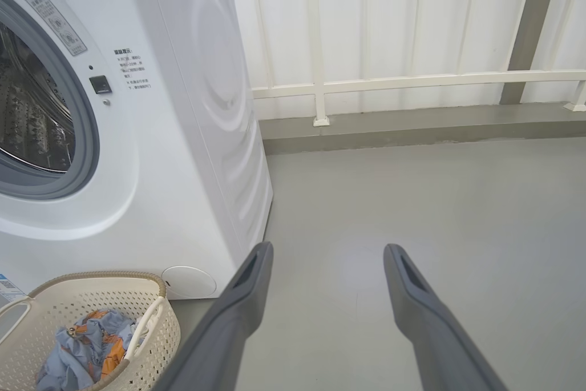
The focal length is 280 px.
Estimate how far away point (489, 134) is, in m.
1.12
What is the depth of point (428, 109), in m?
1.30
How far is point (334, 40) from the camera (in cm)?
110.1
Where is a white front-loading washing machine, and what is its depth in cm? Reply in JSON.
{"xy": [112, 173], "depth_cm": 43.7}
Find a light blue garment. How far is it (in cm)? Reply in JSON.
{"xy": [69, 373], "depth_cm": 44.4}
